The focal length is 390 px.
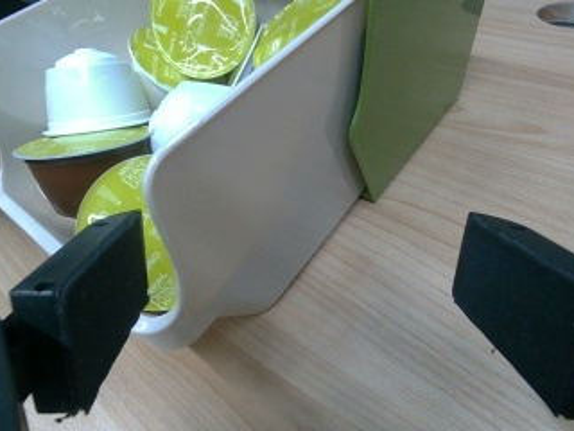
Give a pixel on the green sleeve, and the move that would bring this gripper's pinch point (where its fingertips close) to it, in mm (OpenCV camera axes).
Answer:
(411, 85), offset (57, -68, 75)

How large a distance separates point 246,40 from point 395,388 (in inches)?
6.43

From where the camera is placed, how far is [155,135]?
0.15m

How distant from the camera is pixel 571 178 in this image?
8.62 inches

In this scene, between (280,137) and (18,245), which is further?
(18,245)

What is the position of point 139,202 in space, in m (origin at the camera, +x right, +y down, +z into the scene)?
(-0.047, -0.004, 0.122)

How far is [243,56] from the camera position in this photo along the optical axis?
180 mm

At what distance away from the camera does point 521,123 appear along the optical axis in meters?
0.25

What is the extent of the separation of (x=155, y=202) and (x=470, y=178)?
19.1 cm

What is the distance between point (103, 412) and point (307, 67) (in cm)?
15.7

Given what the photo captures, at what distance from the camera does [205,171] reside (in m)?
0.10

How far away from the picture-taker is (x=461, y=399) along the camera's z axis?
152 millimetres

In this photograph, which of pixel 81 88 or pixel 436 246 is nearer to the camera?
pixel 81 88

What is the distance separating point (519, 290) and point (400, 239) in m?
0.12

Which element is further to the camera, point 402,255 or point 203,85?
point 402,255

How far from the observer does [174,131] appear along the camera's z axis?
0.14 metres

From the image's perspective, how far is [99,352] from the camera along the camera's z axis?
0.227 ft

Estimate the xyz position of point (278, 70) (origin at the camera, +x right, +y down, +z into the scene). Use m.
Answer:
(-0.002, -0.041, 0.109)
